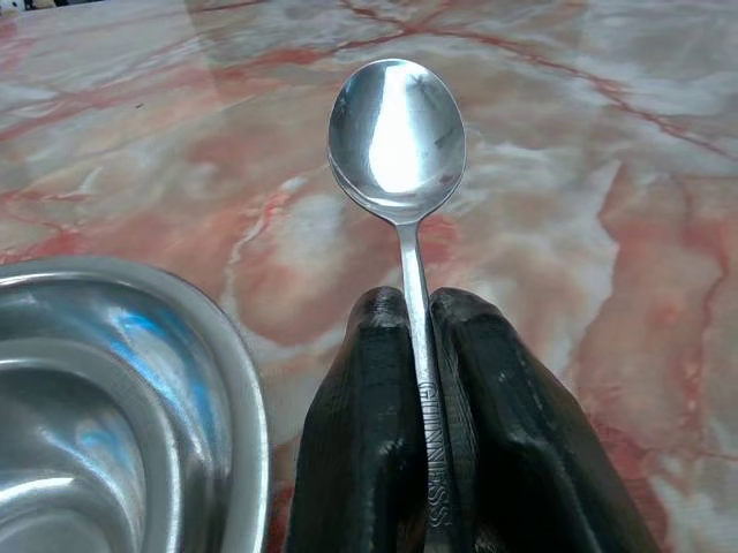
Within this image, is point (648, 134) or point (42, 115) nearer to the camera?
point (648, 134)

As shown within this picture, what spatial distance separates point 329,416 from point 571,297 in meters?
0.146

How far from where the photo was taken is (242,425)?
0.366 feet

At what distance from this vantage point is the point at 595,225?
21.2cm

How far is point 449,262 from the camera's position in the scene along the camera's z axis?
0.671 feet

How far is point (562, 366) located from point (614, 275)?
5.3 centimetres

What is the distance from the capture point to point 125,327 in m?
0.140

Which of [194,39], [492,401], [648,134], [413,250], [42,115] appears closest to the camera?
[492,401]

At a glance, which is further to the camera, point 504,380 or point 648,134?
point 648,134

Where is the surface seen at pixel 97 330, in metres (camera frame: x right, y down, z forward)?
(-0.083, 0.018, 0.142)

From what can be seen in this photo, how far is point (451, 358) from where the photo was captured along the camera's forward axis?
78 millimetres

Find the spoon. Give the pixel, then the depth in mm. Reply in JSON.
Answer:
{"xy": [397, 126], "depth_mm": 141}

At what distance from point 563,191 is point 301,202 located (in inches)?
5.26

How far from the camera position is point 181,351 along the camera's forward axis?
13.1 cm

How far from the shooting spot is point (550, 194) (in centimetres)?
23.3

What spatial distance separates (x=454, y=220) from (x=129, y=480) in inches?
6.53

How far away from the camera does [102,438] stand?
130 mm

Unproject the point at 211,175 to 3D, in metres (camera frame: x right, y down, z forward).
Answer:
(-0.094, -0.057, 0.279)
